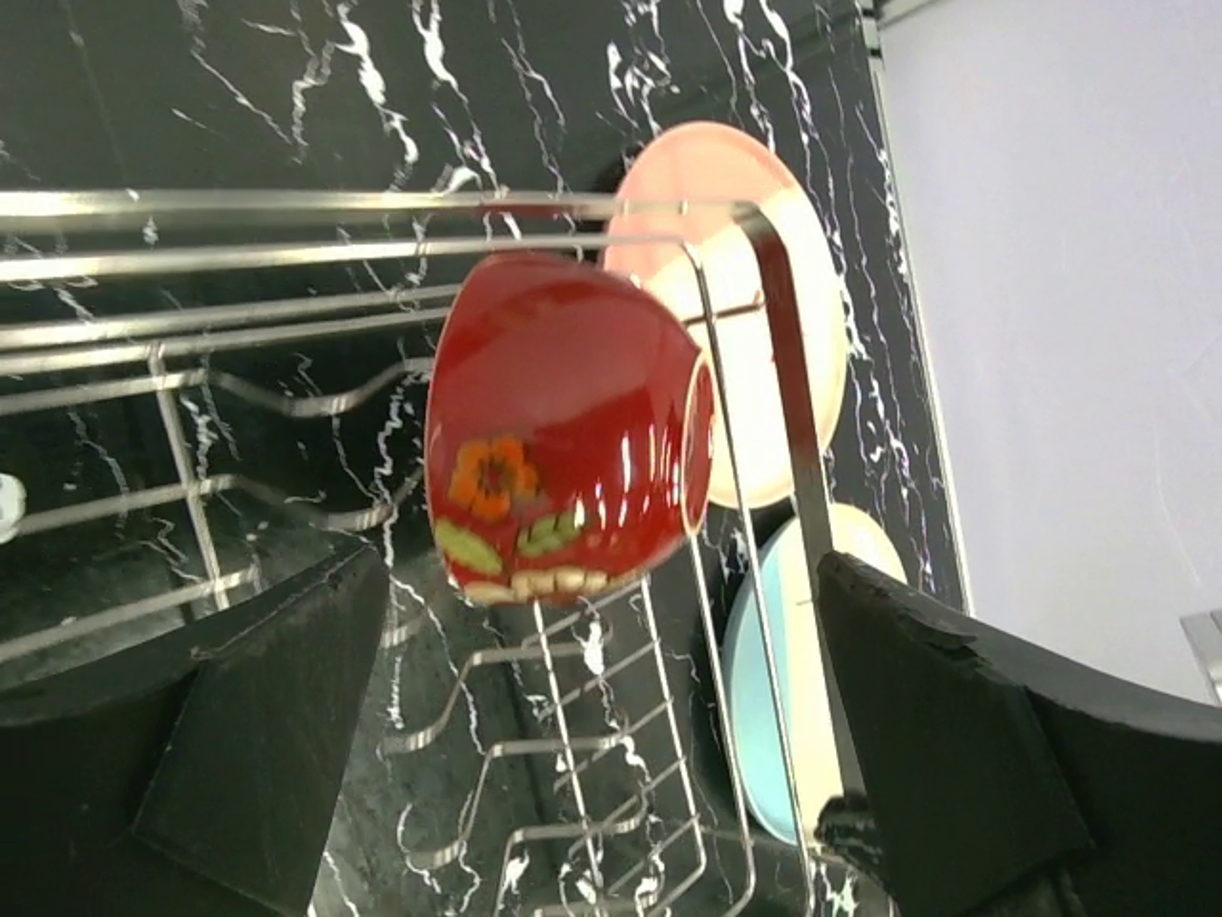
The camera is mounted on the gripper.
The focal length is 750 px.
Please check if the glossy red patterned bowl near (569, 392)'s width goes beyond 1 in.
Yes.

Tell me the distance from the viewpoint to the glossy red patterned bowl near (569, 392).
Approx. 18.1 cm.

